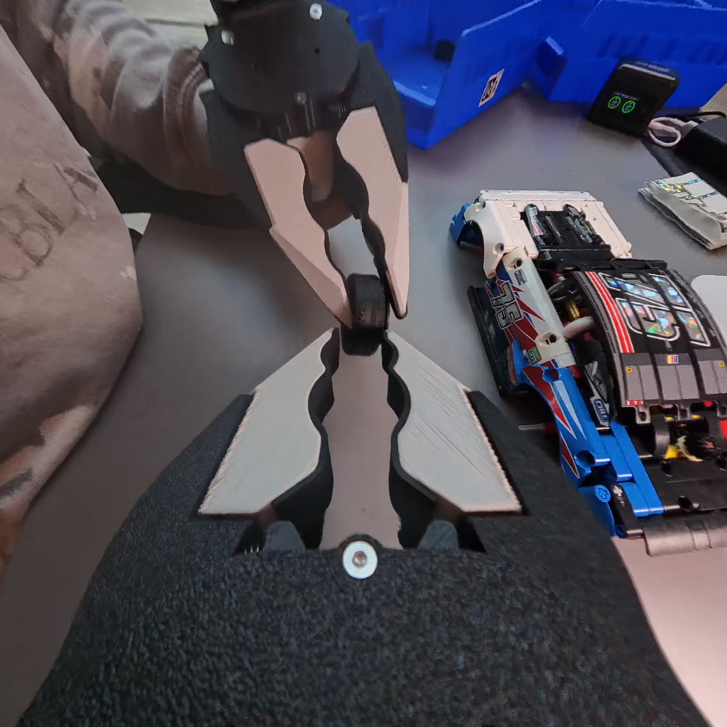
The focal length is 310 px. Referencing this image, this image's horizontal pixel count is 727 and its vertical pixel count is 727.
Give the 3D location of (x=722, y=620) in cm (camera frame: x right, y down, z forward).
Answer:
(19.5, 14.0, 16.6)

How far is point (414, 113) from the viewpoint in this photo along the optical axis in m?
0.326

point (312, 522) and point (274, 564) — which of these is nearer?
point (274, 564)

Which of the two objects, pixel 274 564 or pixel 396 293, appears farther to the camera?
pixel 396 293

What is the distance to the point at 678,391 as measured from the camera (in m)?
0.159

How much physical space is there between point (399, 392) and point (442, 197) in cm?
29.3

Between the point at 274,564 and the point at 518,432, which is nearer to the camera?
the point at 274,564

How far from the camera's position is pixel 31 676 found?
5.30 inches

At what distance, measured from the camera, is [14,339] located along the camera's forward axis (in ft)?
0.519

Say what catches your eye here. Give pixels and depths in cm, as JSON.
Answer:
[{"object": "folded sheet", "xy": [688, 208], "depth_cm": 32.2}, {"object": "car", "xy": [590, 354], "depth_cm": 17.1}]

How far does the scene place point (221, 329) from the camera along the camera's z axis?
224 mm

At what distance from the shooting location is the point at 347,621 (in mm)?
45

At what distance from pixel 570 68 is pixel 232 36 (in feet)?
1.602

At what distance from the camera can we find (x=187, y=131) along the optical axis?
0.232 metres

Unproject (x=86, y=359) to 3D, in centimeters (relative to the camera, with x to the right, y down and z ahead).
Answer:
(-16.4, -0.2, 18.1)

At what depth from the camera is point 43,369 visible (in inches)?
6.59

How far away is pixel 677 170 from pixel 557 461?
0.447 metres

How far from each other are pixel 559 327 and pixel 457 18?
1.837 feet
